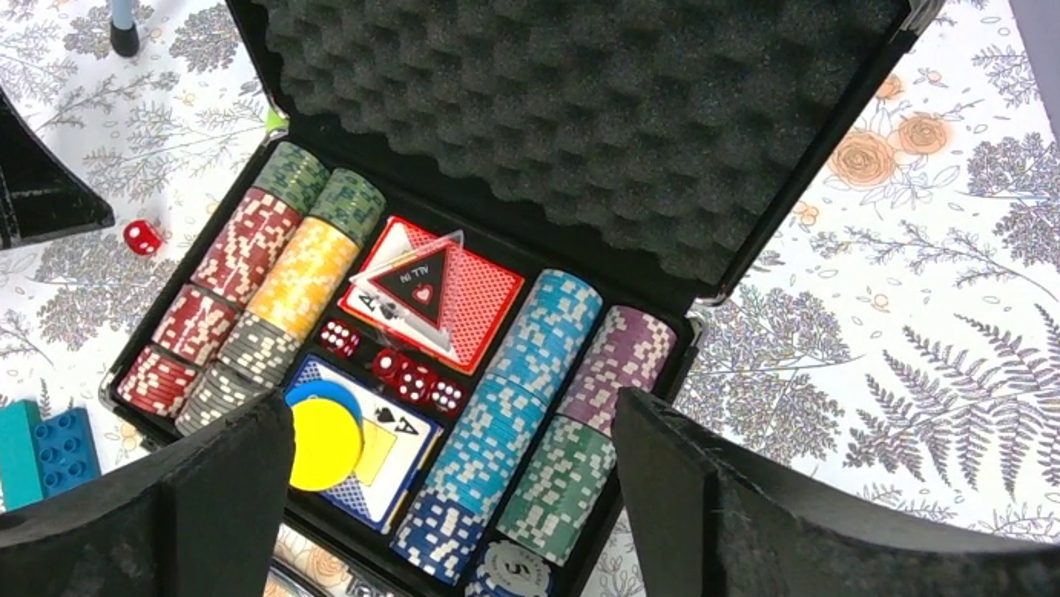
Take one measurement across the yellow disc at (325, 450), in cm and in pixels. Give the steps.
Actual span ≈ 4.8 cm
Opposite edges: (325, 489), (327, 400)
Apparent span = √((327 − 325)² + (489 − 400)²) = 89 px
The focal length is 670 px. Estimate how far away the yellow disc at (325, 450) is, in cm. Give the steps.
Distance = focal length × actual span ÷ apparent span = 670 × 4.8 ÷ 89 = 36.1 cm
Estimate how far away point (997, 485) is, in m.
0.348
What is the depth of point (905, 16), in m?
0.182
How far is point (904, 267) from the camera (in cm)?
38.7
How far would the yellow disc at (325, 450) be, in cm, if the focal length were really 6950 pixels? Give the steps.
Distance = focal length × actual span ÷ apparent span = 6950 × 4.8 ÷ 89 = 374.8 cm
